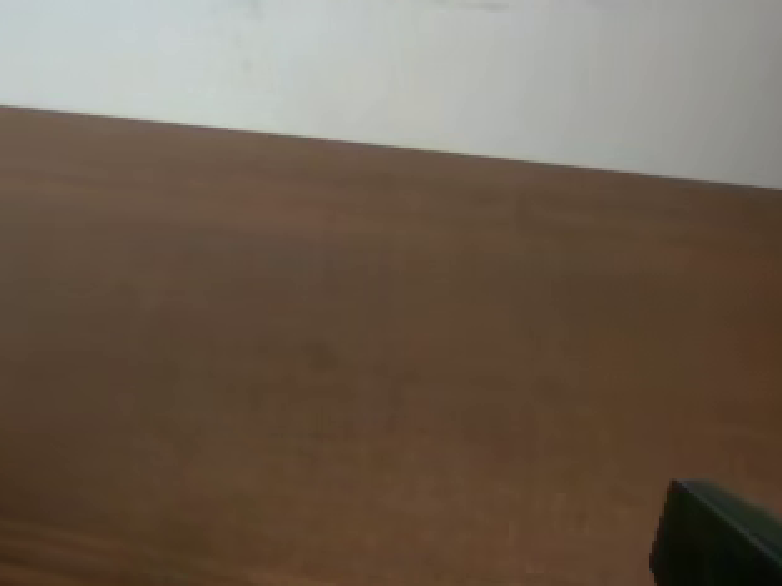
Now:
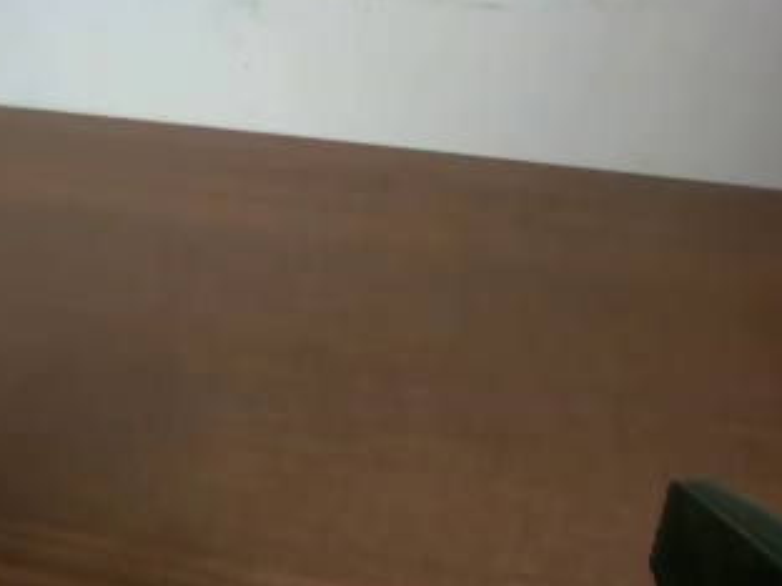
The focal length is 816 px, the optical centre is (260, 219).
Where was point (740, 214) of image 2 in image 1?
[739, 213]
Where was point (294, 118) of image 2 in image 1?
[293, 118]
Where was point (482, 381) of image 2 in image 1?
[482, 382]
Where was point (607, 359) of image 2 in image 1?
[607, 359]
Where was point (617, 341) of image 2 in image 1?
[617, 341]
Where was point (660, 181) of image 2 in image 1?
[659, 181]
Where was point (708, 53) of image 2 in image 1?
[707, 53]
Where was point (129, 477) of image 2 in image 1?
[129, 477]
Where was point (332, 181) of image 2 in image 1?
[331, 181]
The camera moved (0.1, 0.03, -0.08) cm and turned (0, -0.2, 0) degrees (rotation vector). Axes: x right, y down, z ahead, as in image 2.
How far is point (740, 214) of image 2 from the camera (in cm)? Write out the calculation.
In image 1: (739, 213)
Lens distortion: small
With the camera's turn undone = (739, 213) rotated by (0, 0.2, 0) degrees = (743, 213)
Parallax in x = 743 − 740 = 3 px, too small to triangulate
Estimated depth ≈ 56.7 cm
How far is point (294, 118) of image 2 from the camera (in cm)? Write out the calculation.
In image 1: (293, 118)
Lens distortion: small
With the camera's turn undone = (293, 118) rotated by (0, 0.2, 0) degrees = (296, 118)
Parallax in x = 296 − 294 = 2 px, too small to triangulate
Estimated depth ≈ 63.1 cm
